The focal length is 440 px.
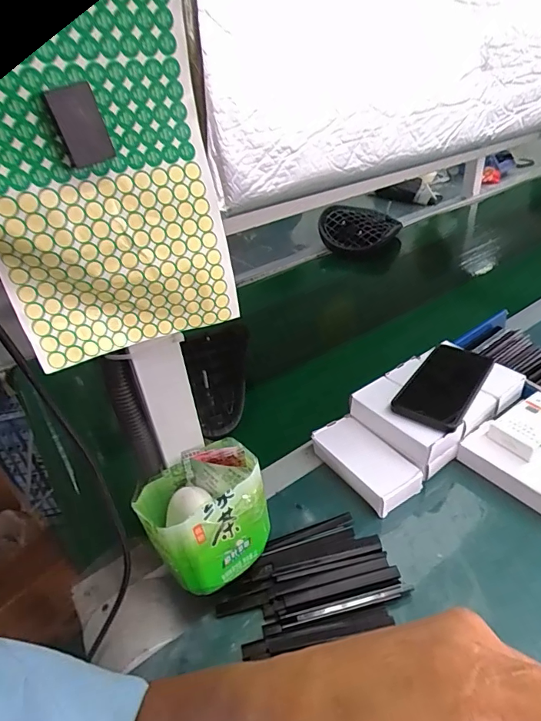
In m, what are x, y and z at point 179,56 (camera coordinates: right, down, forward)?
(-0.053, -0.177, 0.256)

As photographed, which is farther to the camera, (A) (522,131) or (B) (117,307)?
(A) (522,131)

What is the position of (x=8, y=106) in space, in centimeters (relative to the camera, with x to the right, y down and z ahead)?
(-13.8, -13.4, 23.2)

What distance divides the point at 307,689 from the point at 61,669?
182 mm

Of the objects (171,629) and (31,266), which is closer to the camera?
(31,266)

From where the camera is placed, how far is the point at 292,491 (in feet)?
1.75

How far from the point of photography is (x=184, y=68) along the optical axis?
27.1 centimetres

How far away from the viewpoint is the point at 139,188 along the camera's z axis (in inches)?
11.14

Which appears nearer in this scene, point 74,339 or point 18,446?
point 74,339

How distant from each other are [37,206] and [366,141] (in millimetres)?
295

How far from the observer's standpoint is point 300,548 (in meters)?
0.46

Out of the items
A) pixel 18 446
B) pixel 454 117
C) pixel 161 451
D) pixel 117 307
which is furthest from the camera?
pixel 18 446

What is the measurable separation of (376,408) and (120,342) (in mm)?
340

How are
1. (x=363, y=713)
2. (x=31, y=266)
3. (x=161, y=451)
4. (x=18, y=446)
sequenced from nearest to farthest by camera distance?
(x=363, y=713), (x=31, y=266), (x=161, y=451), (x=18, y=446)

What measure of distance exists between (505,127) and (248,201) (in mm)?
376

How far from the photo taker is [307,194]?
1.318 feet

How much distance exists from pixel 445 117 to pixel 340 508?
43.6cm

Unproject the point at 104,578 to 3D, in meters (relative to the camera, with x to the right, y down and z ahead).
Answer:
(-0.172, 0.226, 0.457)

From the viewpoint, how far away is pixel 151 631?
0.41m

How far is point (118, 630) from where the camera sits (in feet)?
1.35

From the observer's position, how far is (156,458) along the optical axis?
41.0cm

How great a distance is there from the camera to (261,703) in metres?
0.17

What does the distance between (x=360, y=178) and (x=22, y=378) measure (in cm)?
73.0
